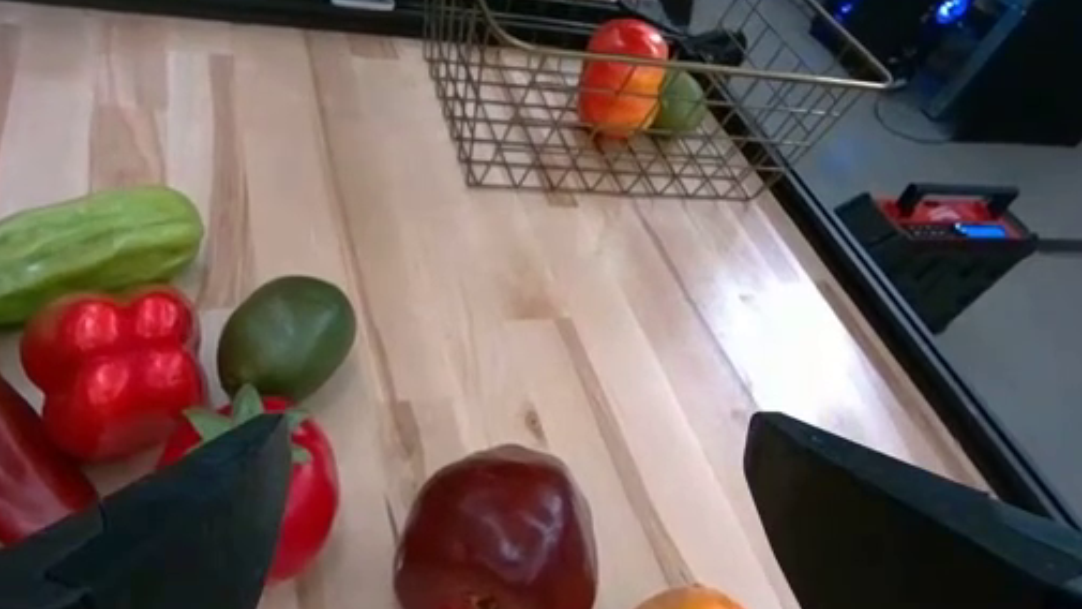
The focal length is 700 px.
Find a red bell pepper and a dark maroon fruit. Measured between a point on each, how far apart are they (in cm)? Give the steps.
Red bell pepper: pixel (112, 372), depth ≈ 24.3 cm
Dark maroon fruit: pixel (493, 554), depth ≈ 23.4 cm
Offset across the image ≈ 14.7 cm
Depth offset = 24.3 − 23.4 = 0.9 cm
Straight-line distance = √(offset across the image² + depth offset²) = √(14.7² + 0.9²) = 14.7 cm
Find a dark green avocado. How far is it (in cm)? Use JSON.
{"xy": [286, 333], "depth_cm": 29.9}
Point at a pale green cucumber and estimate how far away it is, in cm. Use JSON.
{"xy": [63, 256], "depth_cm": 30.2}
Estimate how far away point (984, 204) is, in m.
1.546
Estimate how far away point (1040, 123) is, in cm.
290.9
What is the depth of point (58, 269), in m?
0.301
